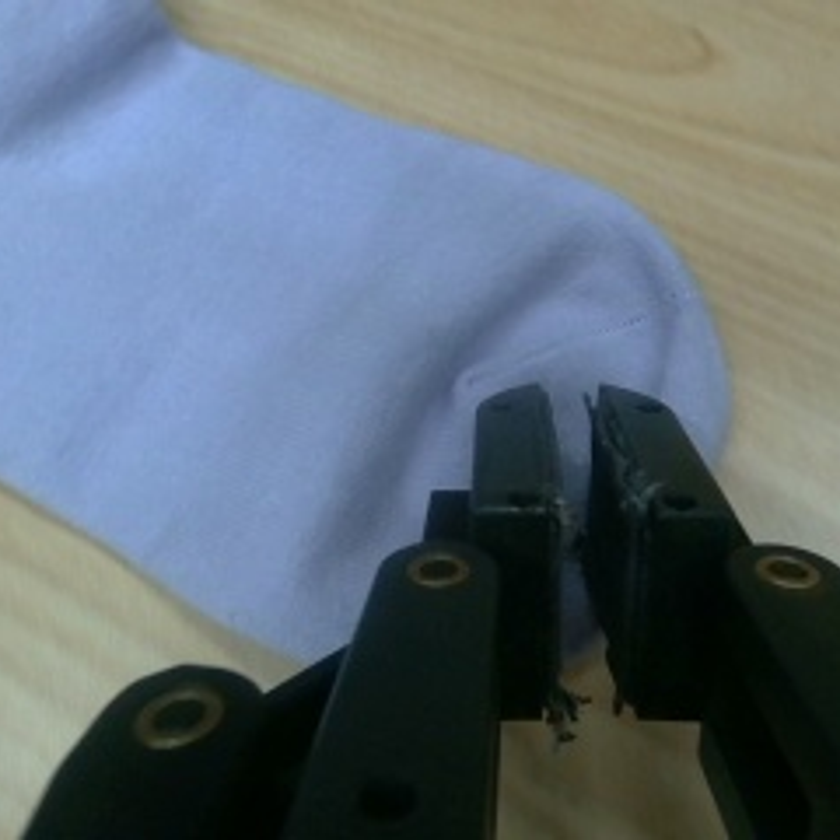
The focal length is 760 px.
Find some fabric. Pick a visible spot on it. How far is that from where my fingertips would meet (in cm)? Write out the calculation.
Where the fingertips would meet: pixel (551, 478), depth ≈ 11.2 cm
Fabric: pixel (187, 288), depth ≈ 10.5 cm
Forward = object depth − fingertip depth = 10.5 − 11.2 = -0.7 cm
Right of the fingertips ≈ -5.1 cm
Down from the fingertips ≈ -2.7 cm
Distance = √(forward² + right² + down²) = √((-0.7)² + (-5.1)² + (-2.7)²) = 5.8 cm
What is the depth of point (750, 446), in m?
0.116
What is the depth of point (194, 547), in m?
0.103
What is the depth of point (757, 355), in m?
0.121
